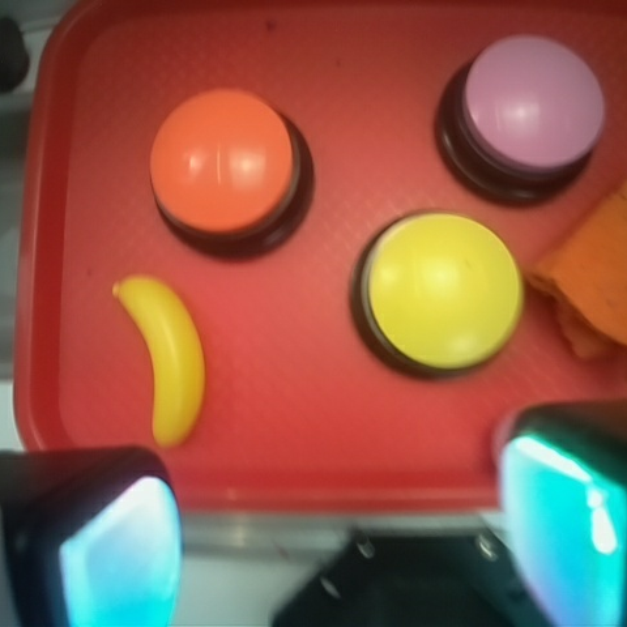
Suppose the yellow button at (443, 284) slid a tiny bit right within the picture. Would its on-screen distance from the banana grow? yes
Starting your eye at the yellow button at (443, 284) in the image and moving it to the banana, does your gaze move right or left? left
